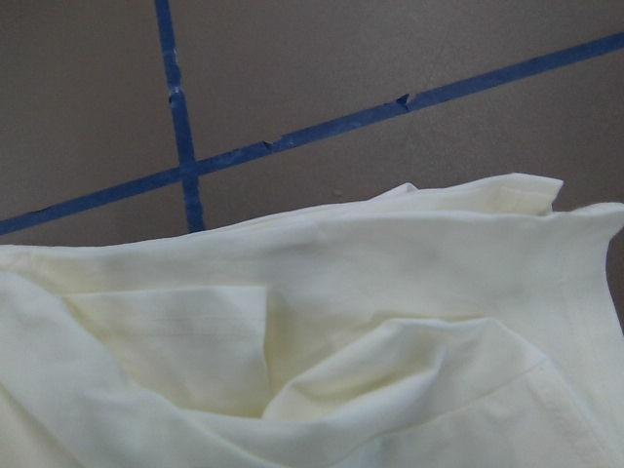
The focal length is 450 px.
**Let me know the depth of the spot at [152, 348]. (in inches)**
Roughly 8.7in from the viewpoint.

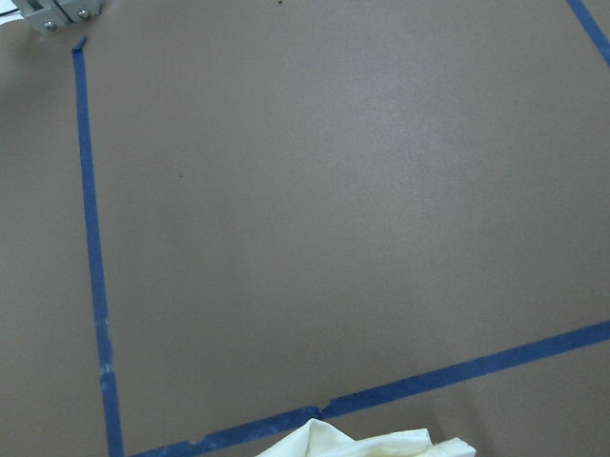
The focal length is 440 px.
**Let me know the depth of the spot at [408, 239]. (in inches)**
Roughly 11.5in from the viewpoint.

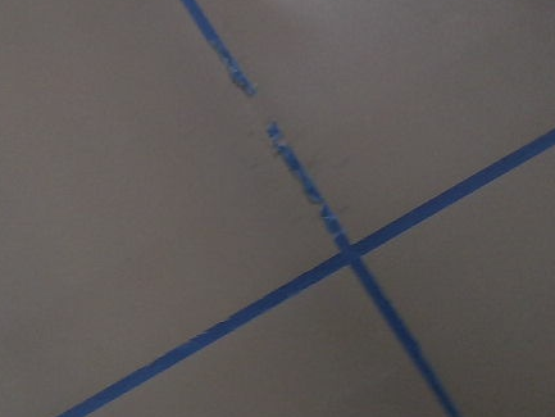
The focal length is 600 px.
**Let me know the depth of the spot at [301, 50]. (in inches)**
Roughly 18.3in from the viewpoint.

